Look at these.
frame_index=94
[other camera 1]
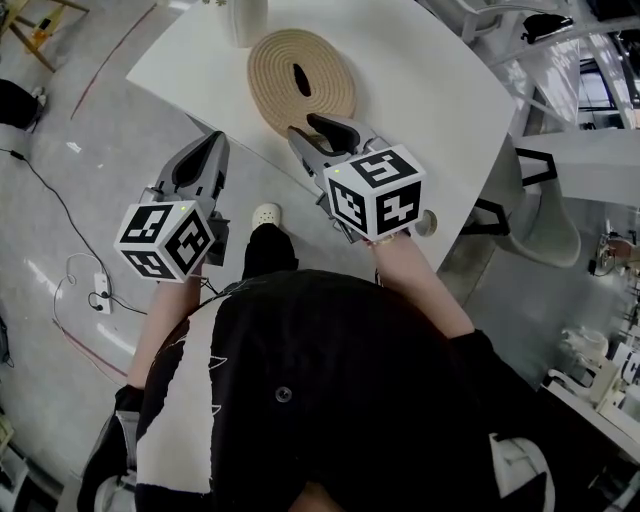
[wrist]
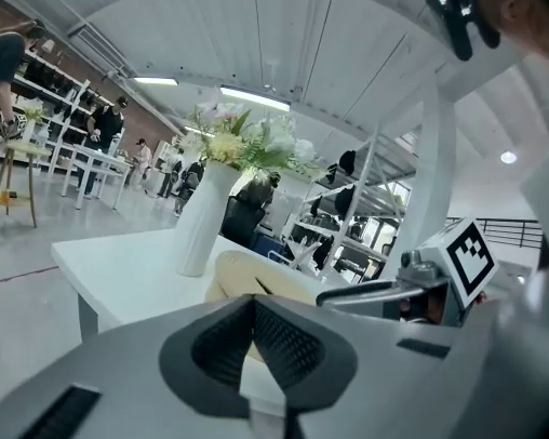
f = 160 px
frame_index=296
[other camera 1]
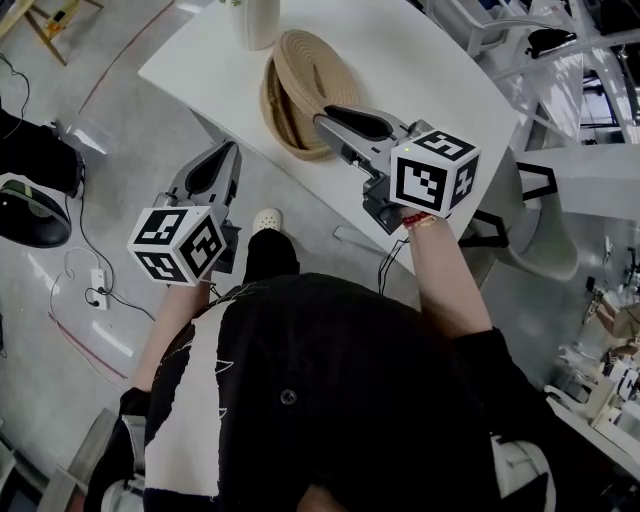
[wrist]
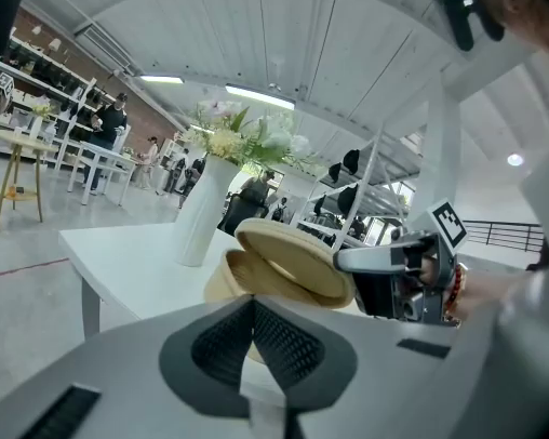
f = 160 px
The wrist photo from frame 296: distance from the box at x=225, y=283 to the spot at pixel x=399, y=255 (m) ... 0.22
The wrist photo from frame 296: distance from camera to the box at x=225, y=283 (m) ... 0.21
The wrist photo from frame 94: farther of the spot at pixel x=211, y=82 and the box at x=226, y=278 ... spot at pixel x=211, y=82
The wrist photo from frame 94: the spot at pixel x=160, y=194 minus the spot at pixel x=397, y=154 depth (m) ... 2.70
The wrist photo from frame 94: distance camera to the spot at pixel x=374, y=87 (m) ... 1.60
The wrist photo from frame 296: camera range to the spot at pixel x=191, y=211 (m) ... 0.29
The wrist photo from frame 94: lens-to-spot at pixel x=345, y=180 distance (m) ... 1.93
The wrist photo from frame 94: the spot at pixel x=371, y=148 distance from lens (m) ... 1.18
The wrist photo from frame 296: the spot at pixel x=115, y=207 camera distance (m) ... 1.85
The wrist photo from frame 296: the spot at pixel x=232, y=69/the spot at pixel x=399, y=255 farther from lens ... spot at pixel x=232, y=69
